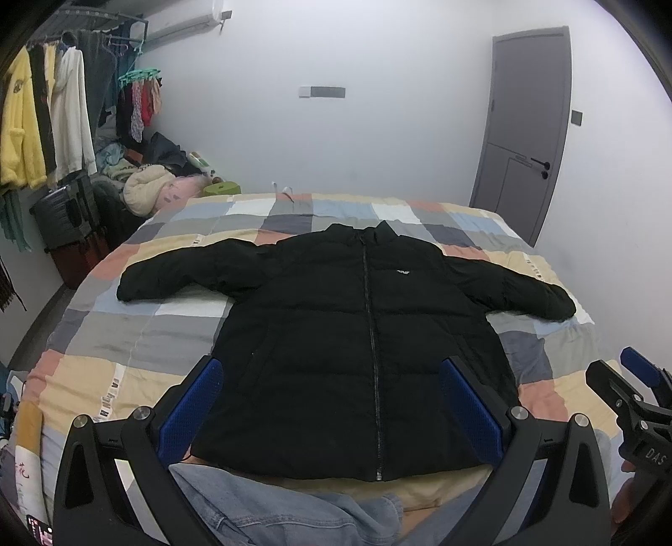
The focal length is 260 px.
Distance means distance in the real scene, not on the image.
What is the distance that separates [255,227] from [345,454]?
2.597 feet

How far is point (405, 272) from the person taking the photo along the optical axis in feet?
2.18

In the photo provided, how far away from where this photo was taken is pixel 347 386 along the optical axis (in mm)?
385

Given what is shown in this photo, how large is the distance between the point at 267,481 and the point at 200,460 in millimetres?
108

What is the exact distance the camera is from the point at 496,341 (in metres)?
0.46

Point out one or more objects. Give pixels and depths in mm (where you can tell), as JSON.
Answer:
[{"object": "suitcase", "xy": [63, 219]}, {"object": "black jacket", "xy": [357, 336], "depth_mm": 478}]

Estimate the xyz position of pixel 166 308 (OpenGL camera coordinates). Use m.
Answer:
(-0.408, -0.065, -0.550)

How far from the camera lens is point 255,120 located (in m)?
1.66

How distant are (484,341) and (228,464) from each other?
52.6 centimetres

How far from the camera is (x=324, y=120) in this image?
1705 mm

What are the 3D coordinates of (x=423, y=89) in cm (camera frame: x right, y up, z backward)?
(72.9, 151.8, -151.8)

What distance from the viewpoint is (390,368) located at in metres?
0.41

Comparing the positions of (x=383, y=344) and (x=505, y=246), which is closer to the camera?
(x=383, y=344)

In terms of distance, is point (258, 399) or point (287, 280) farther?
point (287, 280)

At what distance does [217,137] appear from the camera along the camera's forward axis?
1.70 meters

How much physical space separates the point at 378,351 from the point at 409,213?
773 mm

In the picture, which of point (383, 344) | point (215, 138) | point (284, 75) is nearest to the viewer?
point (383, 344)

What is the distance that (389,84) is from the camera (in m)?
1.51
